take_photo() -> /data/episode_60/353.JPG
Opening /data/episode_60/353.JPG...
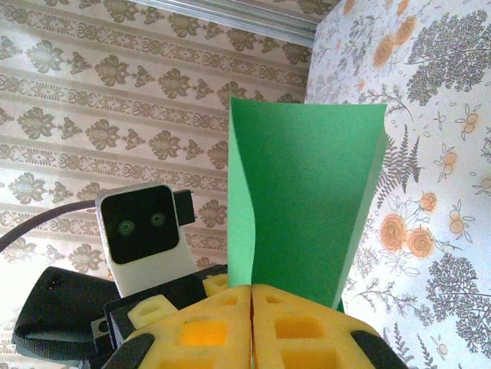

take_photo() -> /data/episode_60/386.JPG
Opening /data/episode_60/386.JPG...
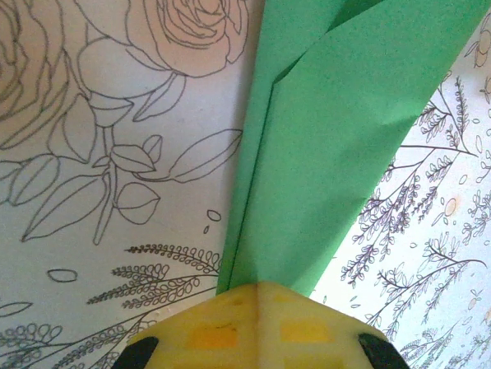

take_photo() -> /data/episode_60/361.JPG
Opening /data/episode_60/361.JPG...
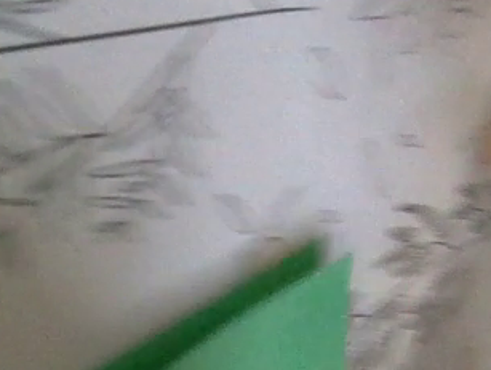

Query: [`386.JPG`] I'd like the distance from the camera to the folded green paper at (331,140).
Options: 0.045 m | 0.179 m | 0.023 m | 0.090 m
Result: 0.090 m
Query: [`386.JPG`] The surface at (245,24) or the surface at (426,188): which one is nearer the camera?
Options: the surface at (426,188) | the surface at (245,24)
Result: the surface at (245,24)
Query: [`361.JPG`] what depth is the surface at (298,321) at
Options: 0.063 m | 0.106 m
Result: 0.106 m
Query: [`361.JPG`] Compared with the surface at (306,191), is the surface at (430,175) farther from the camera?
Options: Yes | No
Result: Yes
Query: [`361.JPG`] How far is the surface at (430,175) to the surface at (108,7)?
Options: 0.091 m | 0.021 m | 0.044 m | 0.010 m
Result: 0.091 m
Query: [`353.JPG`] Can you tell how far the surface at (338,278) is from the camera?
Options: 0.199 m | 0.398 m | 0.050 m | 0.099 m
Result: 0.099 m
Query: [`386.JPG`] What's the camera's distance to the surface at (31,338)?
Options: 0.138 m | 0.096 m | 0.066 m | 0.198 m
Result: 0.066 m
